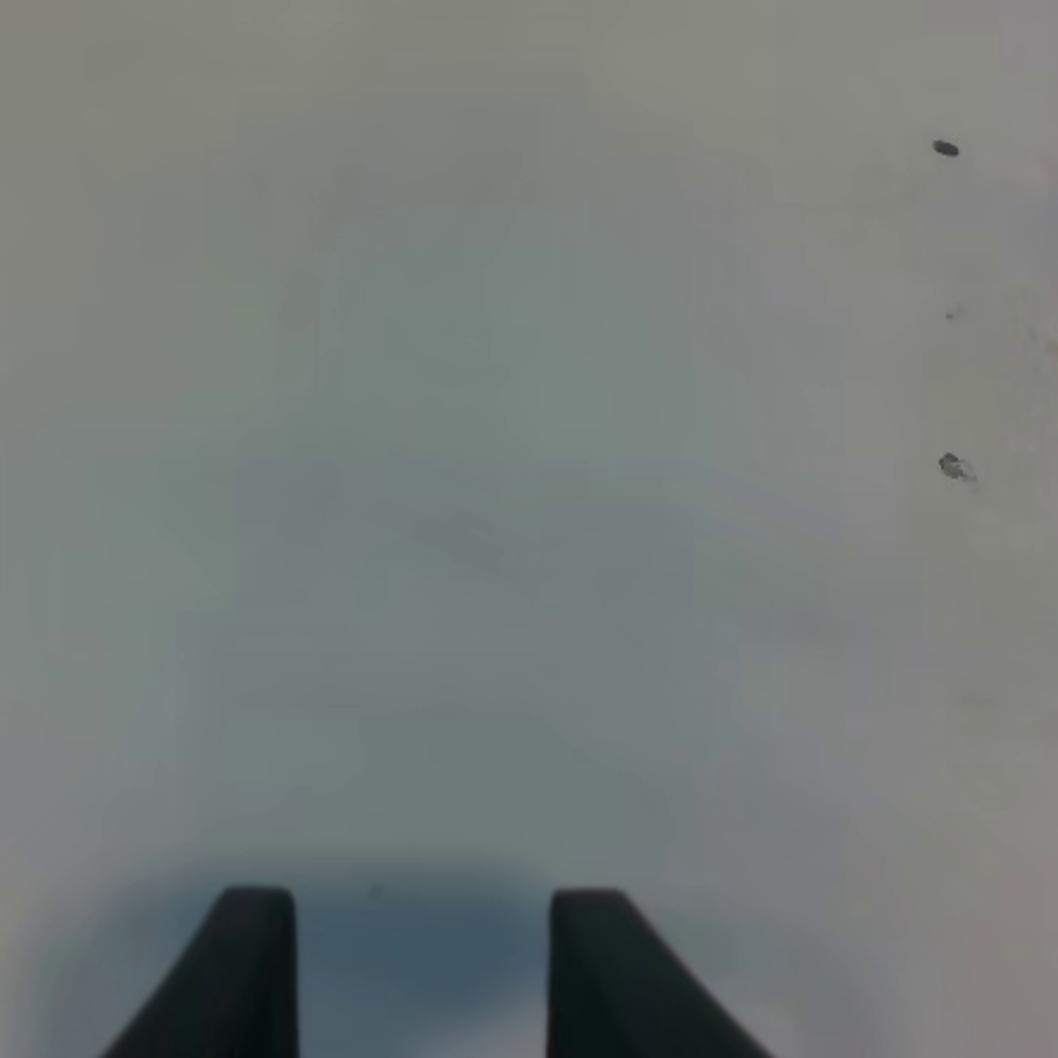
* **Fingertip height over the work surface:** 20.1 cm.
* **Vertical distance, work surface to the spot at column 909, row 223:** 0.0 cm.
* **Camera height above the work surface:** 32.1 cm.
